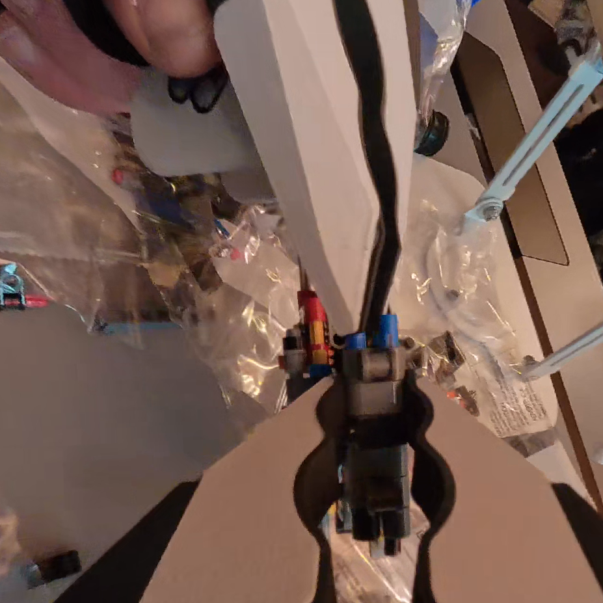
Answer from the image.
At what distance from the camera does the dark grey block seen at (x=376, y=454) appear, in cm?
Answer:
It's roughly 12.1 cm from the lens.
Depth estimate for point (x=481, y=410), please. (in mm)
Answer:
Depth: 324 mm.
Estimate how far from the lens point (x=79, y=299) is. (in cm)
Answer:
Point (x=79, y=299) sits about 23.2 cm away.
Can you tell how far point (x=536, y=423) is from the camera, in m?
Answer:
0.320 m.
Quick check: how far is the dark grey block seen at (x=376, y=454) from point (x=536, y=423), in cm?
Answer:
roughly 24.7 cm
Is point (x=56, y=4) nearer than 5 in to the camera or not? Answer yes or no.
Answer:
No.
